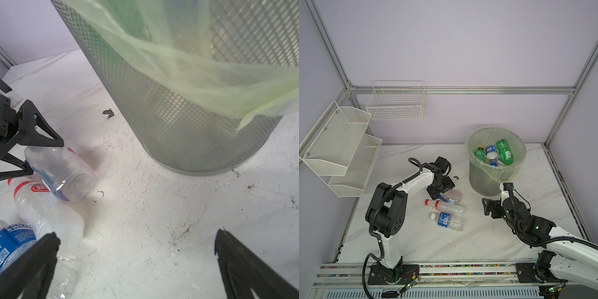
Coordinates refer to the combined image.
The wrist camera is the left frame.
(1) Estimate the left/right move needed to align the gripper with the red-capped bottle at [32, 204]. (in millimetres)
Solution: About 150 millimetres to the left, I think.
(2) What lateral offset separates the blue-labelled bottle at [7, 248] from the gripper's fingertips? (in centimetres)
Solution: Around 16.5 centimetres to the left.
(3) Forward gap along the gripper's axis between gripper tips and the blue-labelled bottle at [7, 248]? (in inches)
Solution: Approx. 2.9 inches.
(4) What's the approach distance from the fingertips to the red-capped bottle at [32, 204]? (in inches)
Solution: Still 4.7 inches.
